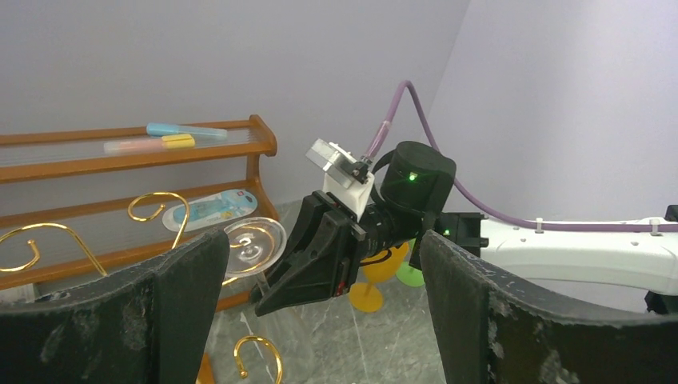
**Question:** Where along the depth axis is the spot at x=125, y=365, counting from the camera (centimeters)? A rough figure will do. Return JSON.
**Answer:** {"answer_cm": 8}

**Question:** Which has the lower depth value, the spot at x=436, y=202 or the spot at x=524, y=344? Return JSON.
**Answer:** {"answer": "spot at x=524, y=344"}

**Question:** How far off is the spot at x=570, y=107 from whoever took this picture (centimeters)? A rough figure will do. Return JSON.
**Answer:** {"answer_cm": 70}

